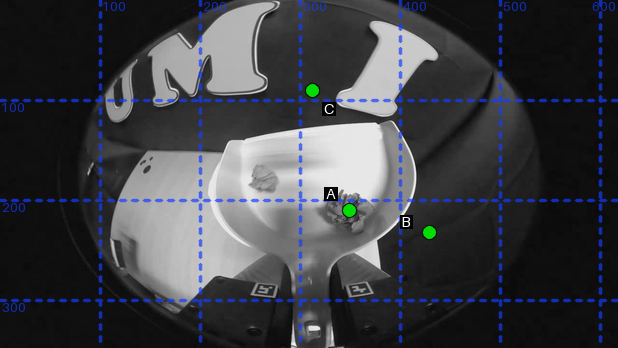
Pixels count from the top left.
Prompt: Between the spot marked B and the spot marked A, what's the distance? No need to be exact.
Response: 602 mm or so.

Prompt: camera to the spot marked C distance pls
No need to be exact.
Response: It's roughly 276 mm from the lens.

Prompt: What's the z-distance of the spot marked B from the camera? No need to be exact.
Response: It's 459 mm away.

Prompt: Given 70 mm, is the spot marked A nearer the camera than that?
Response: No

